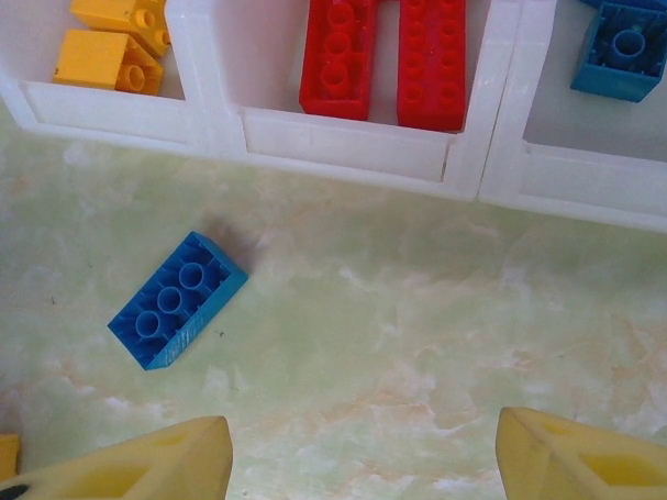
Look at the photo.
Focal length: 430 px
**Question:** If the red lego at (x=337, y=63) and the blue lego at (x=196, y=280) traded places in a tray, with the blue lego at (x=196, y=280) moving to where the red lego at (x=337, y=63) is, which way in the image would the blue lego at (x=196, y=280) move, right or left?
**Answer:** right

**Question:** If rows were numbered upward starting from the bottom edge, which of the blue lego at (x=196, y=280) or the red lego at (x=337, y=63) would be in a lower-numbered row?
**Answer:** the blue lego

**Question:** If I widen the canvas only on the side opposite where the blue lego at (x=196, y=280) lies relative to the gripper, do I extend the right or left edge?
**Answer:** right

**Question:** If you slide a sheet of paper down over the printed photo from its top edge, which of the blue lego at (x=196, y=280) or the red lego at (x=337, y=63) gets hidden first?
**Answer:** the red lego

